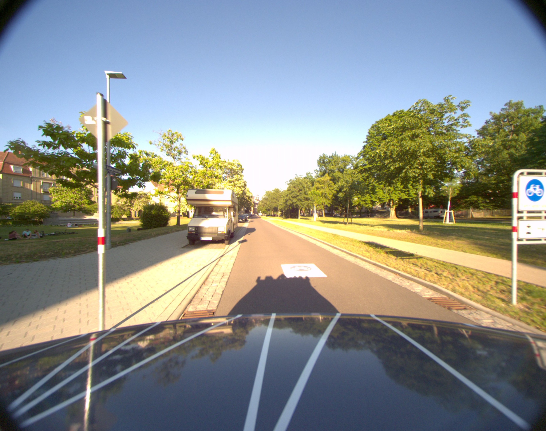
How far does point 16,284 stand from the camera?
4290mm

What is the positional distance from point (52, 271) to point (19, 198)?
9419 centimetres

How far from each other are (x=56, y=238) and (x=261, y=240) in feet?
67.3

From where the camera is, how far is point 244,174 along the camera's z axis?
48562 millimetres

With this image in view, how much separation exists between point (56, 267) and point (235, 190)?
40794mm

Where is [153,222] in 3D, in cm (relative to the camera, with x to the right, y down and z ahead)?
(-1239, 55, 1960)

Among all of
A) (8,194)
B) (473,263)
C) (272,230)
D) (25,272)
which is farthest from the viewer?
(8,194)

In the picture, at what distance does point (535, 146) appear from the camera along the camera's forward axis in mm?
20528

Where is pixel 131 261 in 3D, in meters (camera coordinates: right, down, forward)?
(-4.80, 1.49, 6.47)

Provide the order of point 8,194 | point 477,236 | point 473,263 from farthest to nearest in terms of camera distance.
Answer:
1. point 8,194
2. point 477,236
3. point 473,263

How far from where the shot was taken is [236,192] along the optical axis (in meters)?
45.5

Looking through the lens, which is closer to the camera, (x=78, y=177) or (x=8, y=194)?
(x=78, y=177)

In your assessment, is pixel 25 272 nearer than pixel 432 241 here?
Yes

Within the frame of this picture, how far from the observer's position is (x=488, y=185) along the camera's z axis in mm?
37102

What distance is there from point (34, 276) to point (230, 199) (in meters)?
6.41

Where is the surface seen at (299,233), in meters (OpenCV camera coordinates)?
(2.31, 1.45, 17.18)

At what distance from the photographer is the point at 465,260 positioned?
6917mm

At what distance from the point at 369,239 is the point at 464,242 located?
4.42 m

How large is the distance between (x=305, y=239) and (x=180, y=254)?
8.11m

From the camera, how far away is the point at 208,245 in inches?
402

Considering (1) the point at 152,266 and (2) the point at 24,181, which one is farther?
(2) the point at 24,181

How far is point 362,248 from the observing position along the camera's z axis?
9.56m

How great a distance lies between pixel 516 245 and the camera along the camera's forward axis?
9.45 feet
